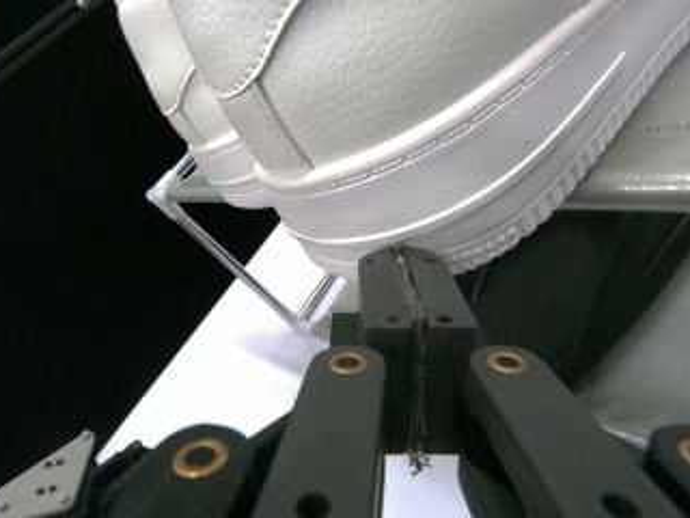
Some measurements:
Question: Give the depth of the spot at pixel 210,361 relative to the camera. A rough figure will do. Use a full sentence.
Answer: From the lens, the spot at pixel 210,361 is about 52 cm away.

Question: Say the depth of the spot at pixel 35,294. A rough figure will do. Use a full sentence.
Answer: From the viewpoint of this photo, the spot at pixel 35,294 is 107 cm away.

Question: What's the range from the camera to the spot at pixel 611,255? A rough figure will do. Use a full sentence.
Answer: The spot at pixel 611,255 lies at roughly 26 cm from the camera.

